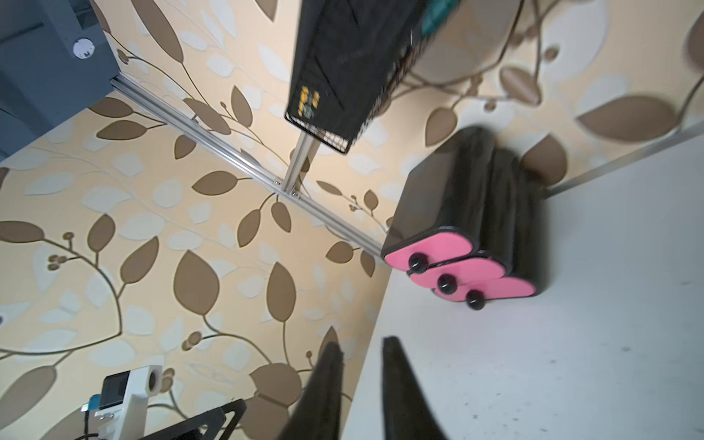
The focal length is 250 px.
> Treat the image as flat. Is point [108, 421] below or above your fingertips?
below
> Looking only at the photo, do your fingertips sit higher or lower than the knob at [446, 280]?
lower
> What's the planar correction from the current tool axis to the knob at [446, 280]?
right by 5in; down by 6in
